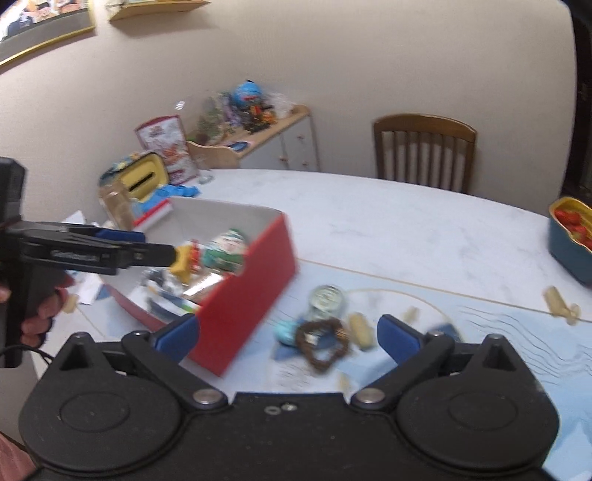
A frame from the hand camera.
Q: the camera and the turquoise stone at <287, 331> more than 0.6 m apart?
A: No.
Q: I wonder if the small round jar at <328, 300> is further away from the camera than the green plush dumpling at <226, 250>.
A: No.
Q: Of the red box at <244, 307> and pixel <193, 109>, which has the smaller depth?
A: The red box at <244, 307>.
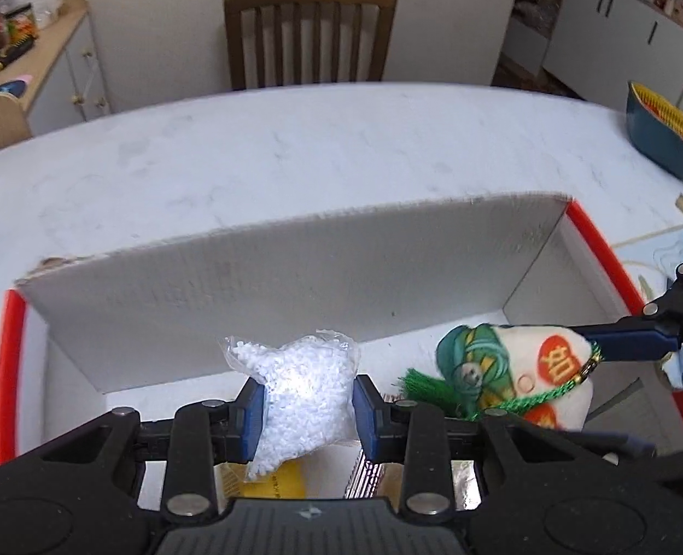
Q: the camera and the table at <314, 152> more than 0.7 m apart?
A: No.
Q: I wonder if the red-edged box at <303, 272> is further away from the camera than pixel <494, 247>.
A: No.
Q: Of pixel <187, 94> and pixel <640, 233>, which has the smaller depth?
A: Pixel <640, 233>.
